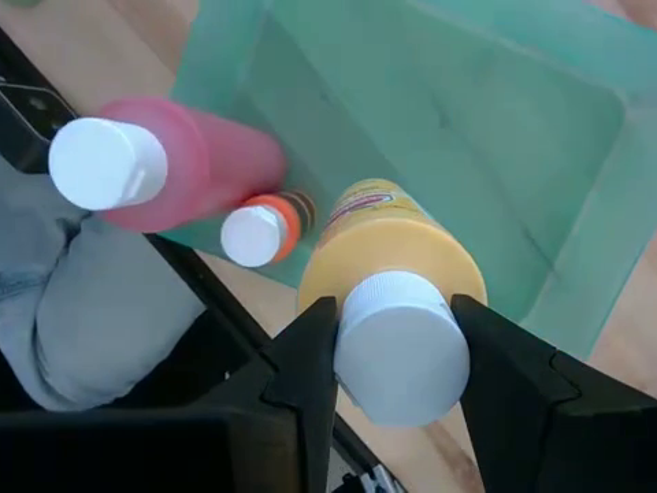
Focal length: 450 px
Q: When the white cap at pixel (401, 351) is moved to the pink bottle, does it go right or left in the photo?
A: Left
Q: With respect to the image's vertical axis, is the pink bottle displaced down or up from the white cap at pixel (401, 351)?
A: Up
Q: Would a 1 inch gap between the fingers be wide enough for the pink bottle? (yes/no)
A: No
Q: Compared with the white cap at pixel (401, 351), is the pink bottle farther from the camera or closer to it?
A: Farther
